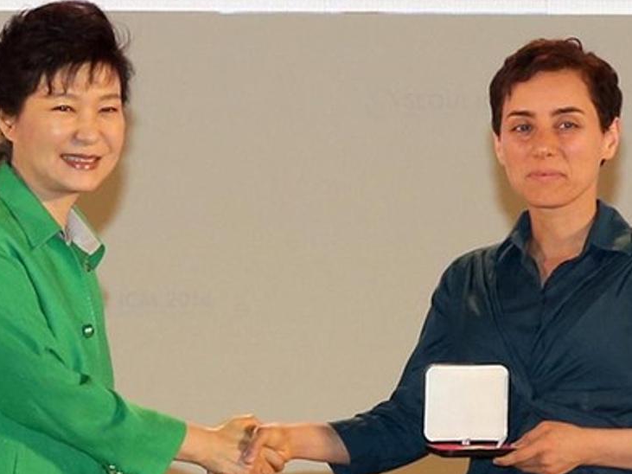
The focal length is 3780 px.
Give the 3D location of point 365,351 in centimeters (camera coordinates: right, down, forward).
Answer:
(13, 30, 994)

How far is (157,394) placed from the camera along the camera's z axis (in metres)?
9.93

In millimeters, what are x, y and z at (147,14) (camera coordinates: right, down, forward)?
(-439, -579, 9830)

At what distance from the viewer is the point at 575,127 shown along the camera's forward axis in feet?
18.9

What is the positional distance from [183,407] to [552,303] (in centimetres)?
434

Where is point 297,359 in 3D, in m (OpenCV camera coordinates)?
(-0.05, 0.32, 9.93)

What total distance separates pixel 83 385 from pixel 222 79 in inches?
184

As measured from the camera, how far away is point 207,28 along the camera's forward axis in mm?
9897

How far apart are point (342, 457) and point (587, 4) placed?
147 inches

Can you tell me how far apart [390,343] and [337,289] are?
0.66ft

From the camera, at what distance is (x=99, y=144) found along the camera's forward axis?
556cm

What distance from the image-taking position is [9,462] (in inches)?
203

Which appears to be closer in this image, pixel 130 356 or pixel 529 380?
pixel 529 380

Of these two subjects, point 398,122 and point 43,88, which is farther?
point 398,122

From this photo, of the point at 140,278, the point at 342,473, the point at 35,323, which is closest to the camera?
the point at 35,323

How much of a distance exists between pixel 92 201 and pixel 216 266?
366mm

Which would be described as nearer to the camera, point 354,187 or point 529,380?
point 529,380

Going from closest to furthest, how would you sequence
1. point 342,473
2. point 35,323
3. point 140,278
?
point 35,323 < point 342,473 < point 140,278

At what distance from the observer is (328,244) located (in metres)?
9.94

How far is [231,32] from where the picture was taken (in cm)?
990

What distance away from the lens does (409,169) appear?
9.94 metres

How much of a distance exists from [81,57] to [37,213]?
258mm

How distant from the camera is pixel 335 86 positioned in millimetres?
9918
